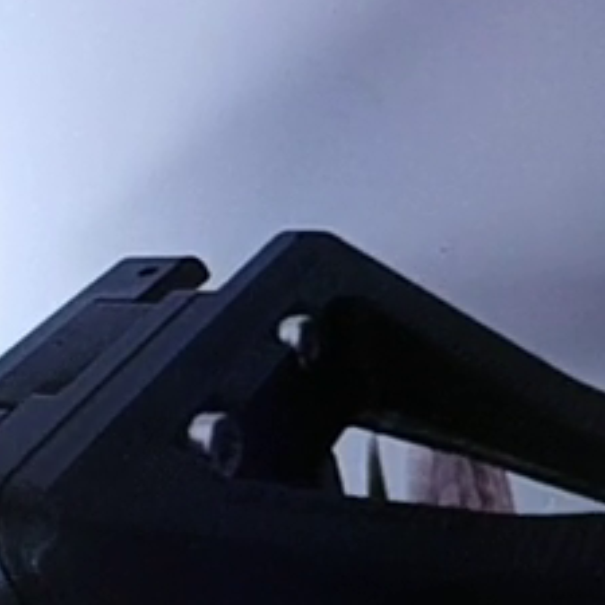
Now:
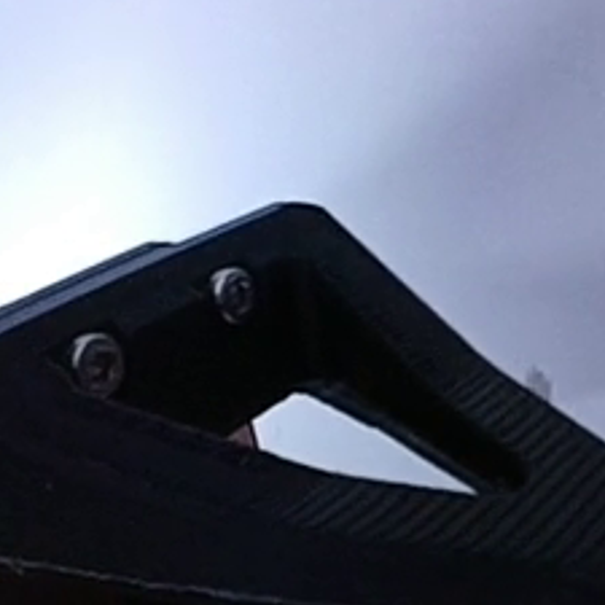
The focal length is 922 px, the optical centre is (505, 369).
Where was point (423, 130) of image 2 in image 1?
[207, 139]
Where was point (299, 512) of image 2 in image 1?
moved
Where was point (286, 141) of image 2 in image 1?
[67, 151]
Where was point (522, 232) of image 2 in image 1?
hidden
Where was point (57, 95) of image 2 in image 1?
out of view
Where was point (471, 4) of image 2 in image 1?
[262, 11]
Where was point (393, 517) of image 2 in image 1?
moved
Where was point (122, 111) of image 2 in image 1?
out of view
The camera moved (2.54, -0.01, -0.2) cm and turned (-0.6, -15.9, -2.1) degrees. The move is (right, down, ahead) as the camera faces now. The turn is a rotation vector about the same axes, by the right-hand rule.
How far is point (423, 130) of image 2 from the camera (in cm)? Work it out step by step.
In image 1: (207, 139)
Lens distortion: too large to triangulate
Depth by eye: about 52.4 cm
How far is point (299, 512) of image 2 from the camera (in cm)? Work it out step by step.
In image 1: it moved, so can't triangulate
Depth by eye: about 8.6 cm
